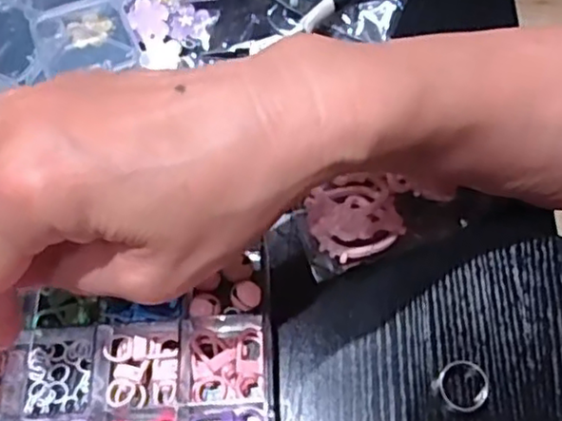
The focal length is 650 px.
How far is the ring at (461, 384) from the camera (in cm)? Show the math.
Edge pixels: (433, 387), (490, 387)
Physical size ≈ 2.4 cm
Apparent size = 490 − 433 = 57 px
Depth = focal length × physical size ÷ apparent size = 650 × 2.4 ÷ 57 = 27.4 cm
